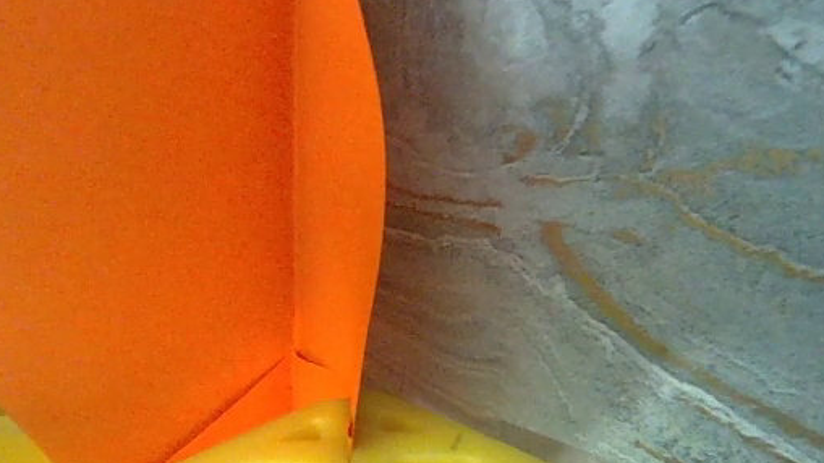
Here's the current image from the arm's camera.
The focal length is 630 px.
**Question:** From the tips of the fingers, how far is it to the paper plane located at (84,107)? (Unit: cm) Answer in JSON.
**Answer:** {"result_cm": 5.8}

